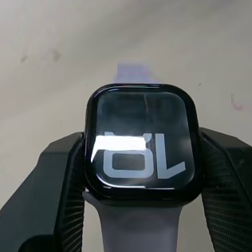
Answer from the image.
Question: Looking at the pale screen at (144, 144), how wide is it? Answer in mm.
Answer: About 27 millimetres.

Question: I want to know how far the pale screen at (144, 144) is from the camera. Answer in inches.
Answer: About 3.5 inches.

